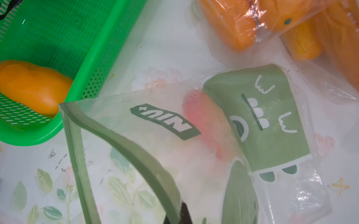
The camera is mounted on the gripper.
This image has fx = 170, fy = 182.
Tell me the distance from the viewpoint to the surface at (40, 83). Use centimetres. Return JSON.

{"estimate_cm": 22.8}

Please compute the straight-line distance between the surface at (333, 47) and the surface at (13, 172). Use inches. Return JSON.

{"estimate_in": 20.3}

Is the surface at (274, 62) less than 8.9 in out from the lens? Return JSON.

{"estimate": false}

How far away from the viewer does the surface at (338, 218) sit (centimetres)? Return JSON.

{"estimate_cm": 26.0}

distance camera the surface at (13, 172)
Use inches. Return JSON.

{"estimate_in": 11.1}

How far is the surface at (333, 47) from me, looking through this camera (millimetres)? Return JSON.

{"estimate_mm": 210}

